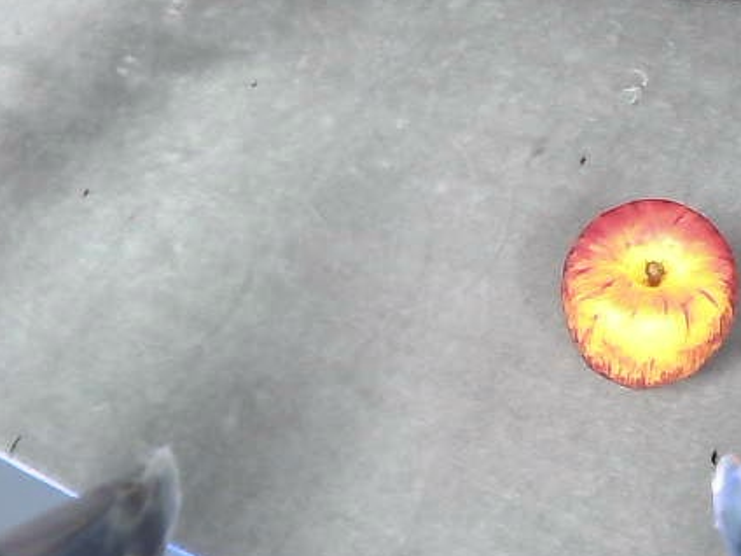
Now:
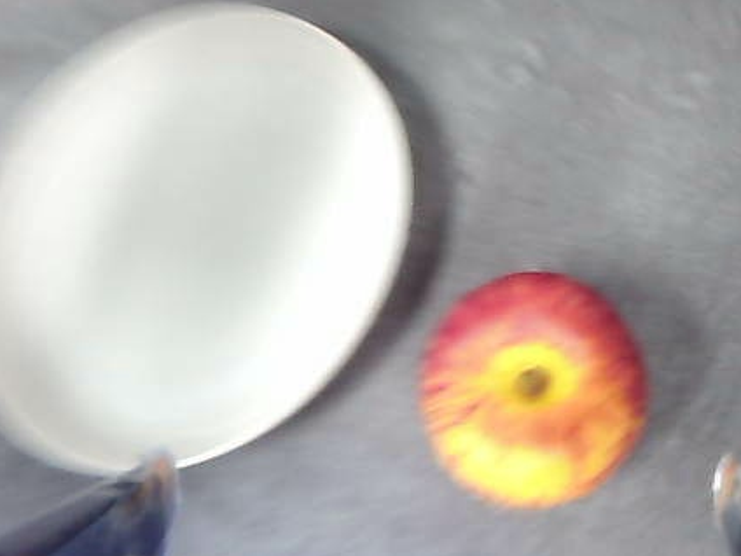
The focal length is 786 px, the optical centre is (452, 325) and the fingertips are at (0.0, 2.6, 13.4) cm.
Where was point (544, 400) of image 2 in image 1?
[661, 284]
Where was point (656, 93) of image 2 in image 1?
out of view
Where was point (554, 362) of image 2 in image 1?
[671, 257]
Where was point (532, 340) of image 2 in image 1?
[655, 240]
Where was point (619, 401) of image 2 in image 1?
[719, 288]
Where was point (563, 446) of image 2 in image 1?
[676, 315]
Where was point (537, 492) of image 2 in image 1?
[650, 353]
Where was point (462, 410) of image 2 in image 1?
[598, 285]
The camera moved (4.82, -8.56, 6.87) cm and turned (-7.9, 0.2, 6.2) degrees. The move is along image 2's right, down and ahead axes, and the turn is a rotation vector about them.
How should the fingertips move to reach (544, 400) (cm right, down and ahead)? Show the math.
Match in image 1: (661, 284)
Lens distortion: small
Corrected for the turn = (661, 284) rotated by (7.9, -0.2, -6.2) degrees = (650, 151)
Shift in y = 151 - 400 = -249 px
Pixels from centre = 151 - 325 = -174 px
Depth = (focal length · move down - pixels from centre · move ahead) / shift = (786 · (-8.56) - (-174) · 6.87) / (-249) = (-6728.16 - (-1195.38)) / (-249) = -5532.78 / (-249) = 22.2 cm
Right of the camera = (x - centre x) · depth / focal length = (544 - 452) · 22.2 / 786 = 2.6 cm
Down from the camera = (y - centre y) · depth / focal length = (400 - 325) · 22.2 / 786 = 2.1 cm
From the fingertips = (right, down, depth) - fingertips = (2.6, 2.1, 22.2) - (0.0, 2.6, 13.4) = (2.6, -0.5, 8.8) cm
Between the fingers? no
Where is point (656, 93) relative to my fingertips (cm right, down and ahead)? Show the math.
Match in image 1: out of view, so can't triangulate
Depth ≈ 30.7 cm
Right of the camera = (x - centre x) · depth / focal length = (656 - 452) · 30.7 / 786 = 8.0 cm
Down from the camera = (y - centre y) · depth / focal length = (93 - 325) · 30.7 / 786 = -9.1 cm
From the fingertips = (right, down, depth) - fingertips = (8.0, -9.1, 30.7) - (0.0, 2.6, 13.4) = (8.0, -11.7, 17.3) cm
Between the fingers? no
